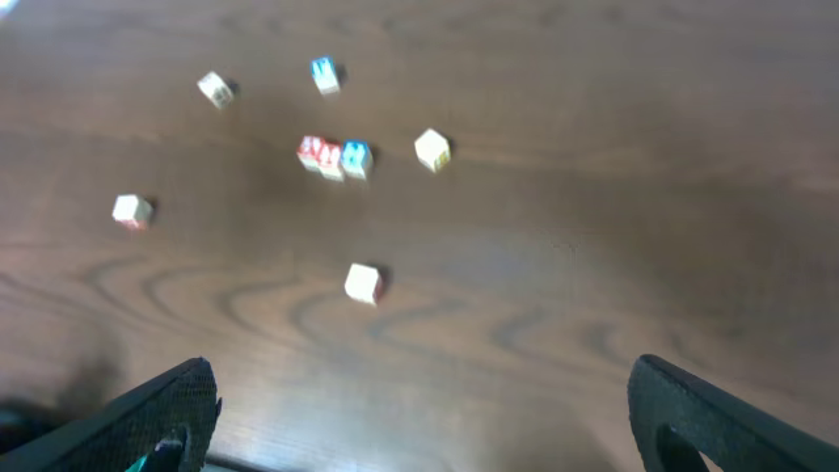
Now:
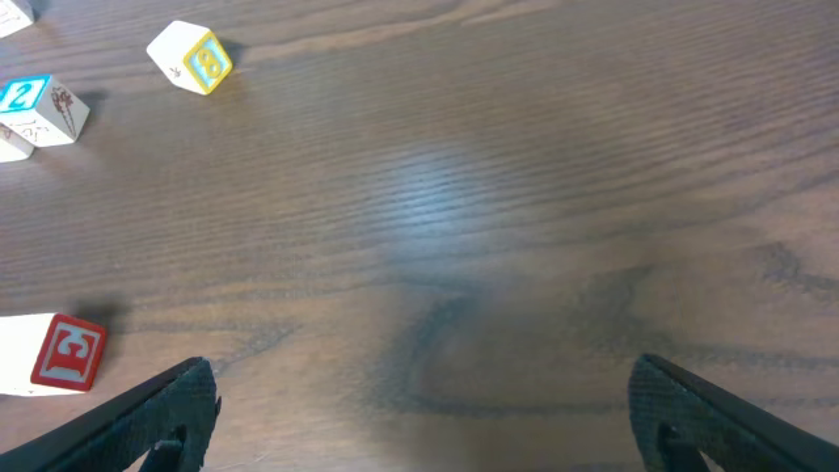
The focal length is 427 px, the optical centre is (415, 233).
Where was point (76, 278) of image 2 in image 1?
[369, 251]
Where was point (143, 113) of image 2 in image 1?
[401, 171]
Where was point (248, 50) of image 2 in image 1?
[459, 149]
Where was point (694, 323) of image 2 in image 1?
[625, 352]
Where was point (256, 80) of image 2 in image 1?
[462, 171]
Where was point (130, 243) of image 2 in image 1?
[394, 241]
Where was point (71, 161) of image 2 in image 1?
[363, 186]
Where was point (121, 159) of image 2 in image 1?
[389, 194]
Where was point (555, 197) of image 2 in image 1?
[589, 282]
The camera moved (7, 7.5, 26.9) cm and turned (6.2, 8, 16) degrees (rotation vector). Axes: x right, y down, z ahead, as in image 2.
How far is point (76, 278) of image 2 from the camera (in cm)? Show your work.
Same point in image 1: (369, 251)
Lens distortion: small
Corrected for the turn = (369, 251) rotated by (-6.2, -8, -16) degrees = (321, 319)
Shift in x = 321 - 76 = 245 px
Pixels from centre = 321 - 415 = -94 px
Depth = (focal length * move right - pixels from centre * move ahead) / shift = (427 * 7 - (-94) * 26.9) / 245 = (2989 - (-2528.6)) / 245 = 5517.6 / 245 = 22.5 cm
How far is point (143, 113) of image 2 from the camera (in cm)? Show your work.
Same point in image 1: (401, 171)
Lens distortion: small
Corrected for the turn = (401, 171) rotated by (-6.2, -8, -16) degrees = (331, 231)
Shift in x = 331 - 143 = 188 px
Pixels from centre = 331 - 415 = -84 px
Depth = (focal length * move right - pixels from centre * move ahead) / shift = (427 * 7 - (-84) * 26.9) / 188 = (2989 - (-2259.6)) / 188 = 5248.6 / 188 = 27.9 cm
